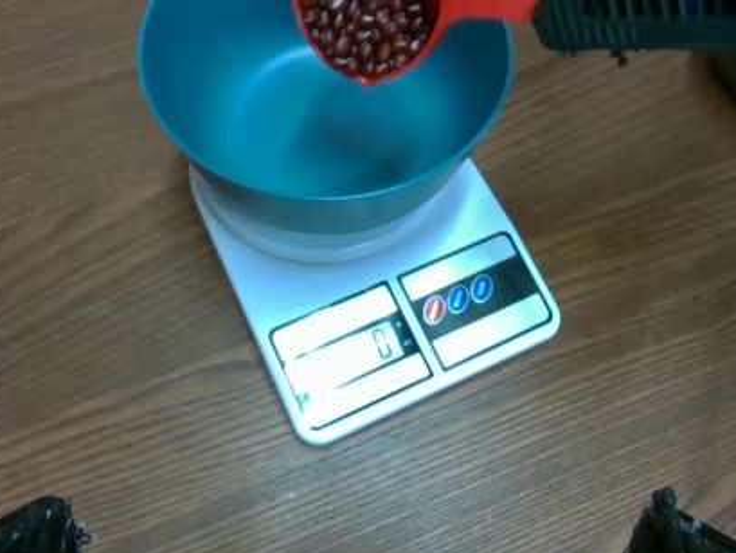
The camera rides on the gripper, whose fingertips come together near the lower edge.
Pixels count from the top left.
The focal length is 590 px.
1. Tool tip moves 40cm along its heading. Still short of the blue bowl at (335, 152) afterwards? Answer yes or no.
no
2. Tool tip moves 10cm along its heading. Still short of the white scale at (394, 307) afterwards? Answer yes or no.
yes
3. Tool tip moves 10cm along its heading. Still short of the orange-red plastic scoop afterwards? Answer yes or no.
yes
4. The gripper must shift which way to line up with the white scale, left or right?
right
5. Give the lateral move that would center the gripper on the orange-red plastic scoop.
right 0.3cm
